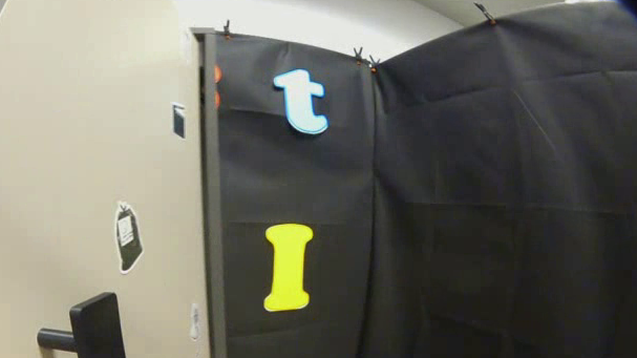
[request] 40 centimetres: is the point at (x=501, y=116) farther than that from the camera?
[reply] Yes.
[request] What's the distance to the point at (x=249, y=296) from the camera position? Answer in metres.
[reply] The distance between the lens and the point at (x=249, y=296) is 0.93 metres.
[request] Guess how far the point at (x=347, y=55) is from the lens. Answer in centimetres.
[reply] The distance between the lens and the point at (x=347, y=55) is 132 centimetres.
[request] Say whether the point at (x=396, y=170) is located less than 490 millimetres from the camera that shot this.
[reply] No.
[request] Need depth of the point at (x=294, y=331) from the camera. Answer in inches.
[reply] From the lens, the point at (x=294, y=331) is about 39 inches away.
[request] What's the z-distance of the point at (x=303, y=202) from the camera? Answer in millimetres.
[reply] The camera is separated from the point at (x=303, y=202) by 1073 millimetres.
